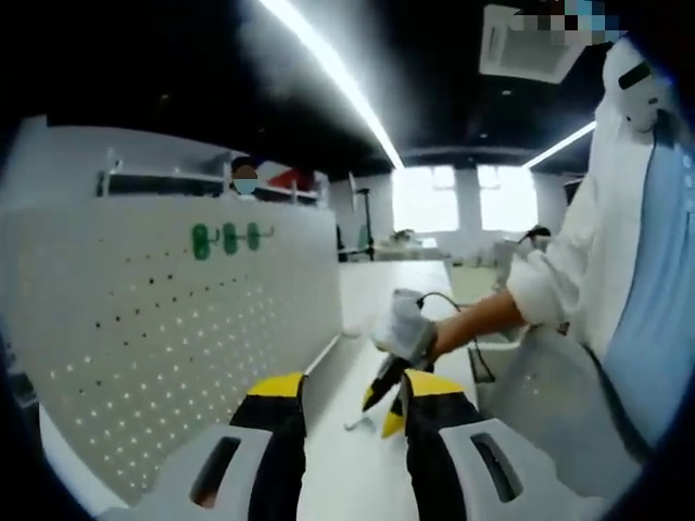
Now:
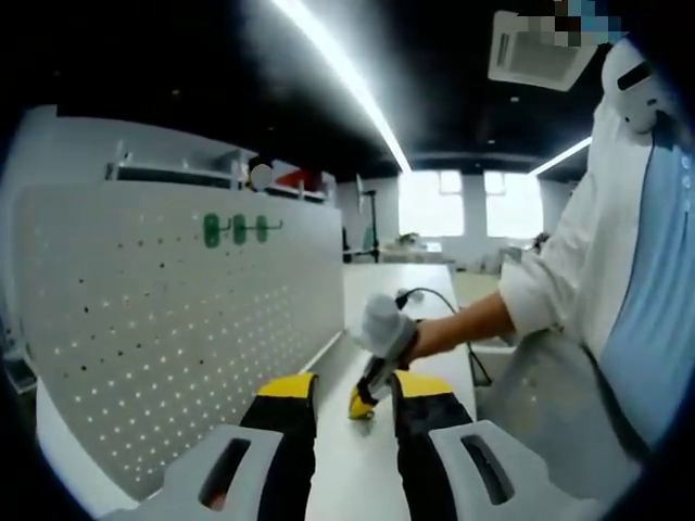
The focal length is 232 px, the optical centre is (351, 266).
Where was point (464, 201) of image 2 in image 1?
[458, 195]
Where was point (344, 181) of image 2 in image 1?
[337, 180]
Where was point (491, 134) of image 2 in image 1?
[483, 128]
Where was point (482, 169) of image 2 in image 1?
[475, 163]
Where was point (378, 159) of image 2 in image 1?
[370, 156]
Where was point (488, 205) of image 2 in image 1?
[482, 199]
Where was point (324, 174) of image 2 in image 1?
[316, 173]
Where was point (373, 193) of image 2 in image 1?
[366, 191]
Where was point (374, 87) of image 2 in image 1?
[364, 85]
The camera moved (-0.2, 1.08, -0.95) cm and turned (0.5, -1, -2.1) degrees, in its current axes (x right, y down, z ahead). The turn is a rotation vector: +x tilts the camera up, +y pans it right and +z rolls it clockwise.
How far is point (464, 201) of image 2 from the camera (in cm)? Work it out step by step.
Same point in image 1: (458, 195)
Lens distortion: too large to triangulate
Estimated depth: about 472.6 cm
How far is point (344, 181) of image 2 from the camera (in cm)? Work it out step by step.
Same point in image 1: (337, 180)
Lens distortion: small
Without the rotation = (337, 180) rotated by (-0.5, 1, 2.1) degrees = (344, 182)
Parallax in y = 182 - 181 = 1 px, too small to triangulate
Estimated depth: about 492.7 cm
